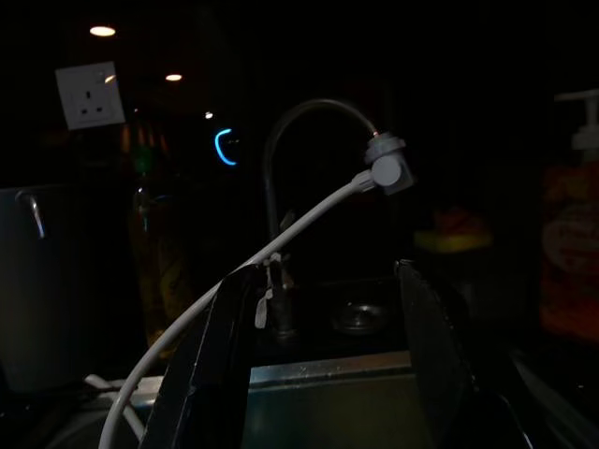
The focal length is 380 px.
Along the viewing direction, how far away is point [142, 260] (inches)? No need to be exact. Looks like 19 in.
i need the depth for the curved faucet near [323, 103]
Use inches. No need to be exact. I'd estimate 17 in.
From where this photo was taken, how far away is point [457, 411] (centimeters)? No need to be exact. Around 7 cm.
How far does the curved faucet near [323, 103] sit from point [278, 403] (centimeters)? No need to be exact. My estimate is 36 cm.
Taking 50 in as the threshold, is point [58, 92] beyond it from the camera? no
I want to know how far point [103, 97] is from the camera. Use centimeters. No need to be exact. Maybe 53 cm.
